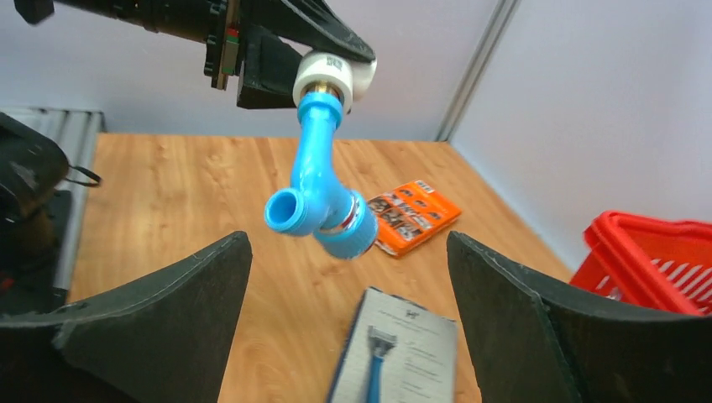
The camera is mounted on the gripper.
Query: Suppose the image is a map with north at the top. Is the white end fitting at x=332, y=77 north of the light-blue faucet at x=315, y=193?
Result: yes
Query: Pulled directly away from the camera, would the cardboard razor pack at x=403, y=344 lead the way ahead of the light-blue faucet at x=315, y=193?
Result: yes
Query: A time-of-flight sensor at the camera times light round trips. Which gives the longer round trip: the cardboard razor pack at x=403, y=344 or the white end fitting at x=332, y=77?
Result: the cardboard razor pack
Query: With pixel rows counted downward from the top edge, which has the larger row number, the light-blue faucet at x=315, y=193 or the cardboard razor pack at x=403, y=344?
Result: the cardboard razor pack
